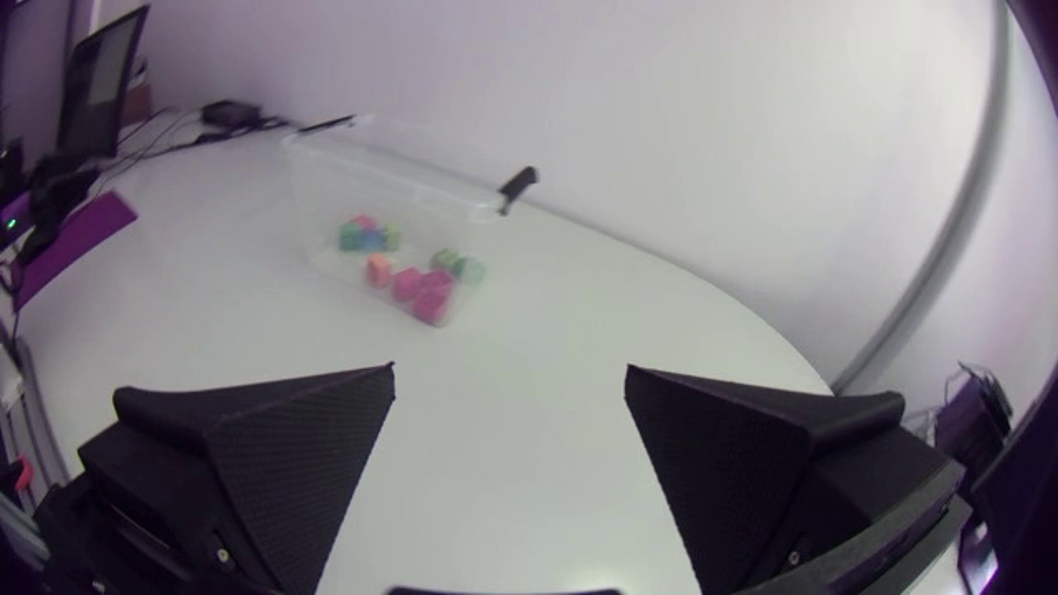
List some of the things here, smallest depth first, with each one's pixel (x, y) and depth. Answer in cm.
clear plastic bin: [386, 210]; 36.5 cm
green cube: [445, 260]; 38.1 cm
green cube: [467, 270]; 39.6 cm
blue cube: [372, 240]; 39.7 cm
pink cube: [438, 281]; 40.1 cm
green cube: [351, 235]; 40.6 cm
pink cube: [405, 286]; 42.1 cm
pink cube: [430, 308]; 42.6 cm
pink cube: [379, 275]; 42.6 cm
black power adapter: [225, 114]; 78.3 cm

